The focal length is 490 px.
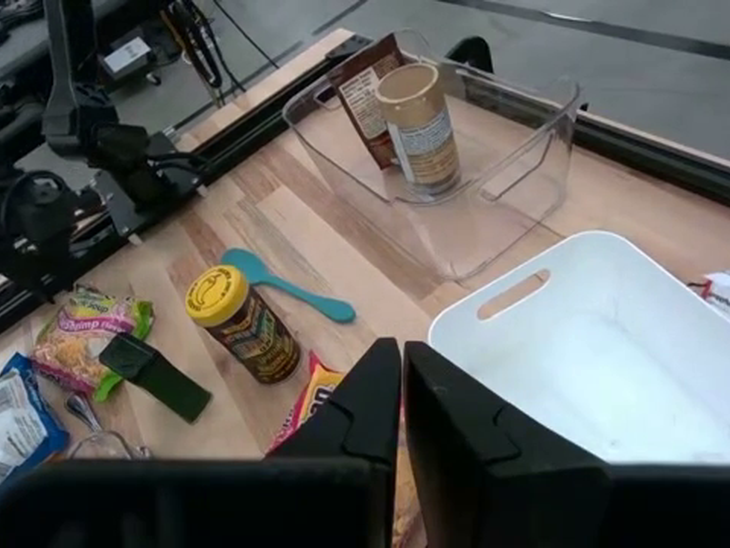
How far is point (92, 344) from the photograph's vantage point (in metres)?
0.483

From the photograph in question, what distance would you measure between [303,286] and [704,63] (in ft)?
6.930

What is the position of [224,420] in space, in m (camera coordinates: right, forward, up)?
(-0.121, 0.421, -0.126)

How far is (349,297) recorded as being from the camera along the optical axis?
464 mm

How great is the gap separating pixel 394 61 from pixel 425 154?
0.108 m

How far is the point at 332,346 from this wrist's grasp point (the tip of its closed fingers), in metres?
0.330

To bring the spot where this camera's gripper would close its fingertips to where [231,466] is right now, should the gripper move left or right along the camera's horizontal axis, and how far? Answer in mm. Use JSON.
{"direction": "left", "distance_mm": 18}

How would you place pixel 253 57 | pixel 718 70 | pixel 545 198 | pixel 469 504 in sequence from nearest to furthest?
pixel 469 504 < pixel 545 198 < pixel 718 70 < pixel 253 57

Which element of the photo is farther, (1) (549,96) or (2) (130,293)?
(2) (130,293)

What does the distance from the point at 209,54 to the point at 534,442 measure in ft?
5.888

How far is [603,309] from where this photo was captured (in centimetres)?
35.7

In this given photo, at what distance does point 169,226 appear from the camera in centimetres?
64.0

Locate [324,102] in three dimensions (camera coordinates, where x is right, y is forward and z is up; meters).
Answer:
(-0.058, 0.702, 0.243)

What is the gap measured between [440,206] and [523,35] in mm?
2469

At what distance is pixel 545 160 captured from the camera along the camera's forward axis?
389mm

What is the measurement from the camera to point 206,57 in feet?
5.279

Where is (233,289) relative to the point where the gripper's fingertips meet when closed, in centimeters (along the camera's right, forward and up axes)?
(-10.4, 24.6, 0.7)

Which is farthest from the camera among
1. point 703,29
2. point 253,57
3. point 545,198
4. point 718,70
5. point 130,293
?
point 253,57

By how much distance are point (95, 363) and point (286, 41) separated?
3.270 metres

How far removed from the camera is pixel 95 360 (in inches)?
18.82

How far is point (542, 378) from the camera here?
0.353 m

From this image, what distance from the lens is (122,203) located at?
2.178 ft

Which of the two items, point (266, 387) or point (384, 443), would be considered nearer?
point (384, 443)

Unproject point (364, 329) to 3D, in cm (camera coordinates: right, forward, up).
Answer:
(-0.1, 43.4, -4.9)

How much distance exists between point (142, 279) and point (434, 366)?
0.573m

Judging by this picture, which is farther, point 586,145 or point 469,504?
point 586,145

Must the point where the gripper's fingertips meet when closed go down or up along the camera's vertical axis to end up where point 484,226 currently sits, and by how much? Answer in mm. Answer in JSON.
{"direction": "up", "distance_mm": 57}
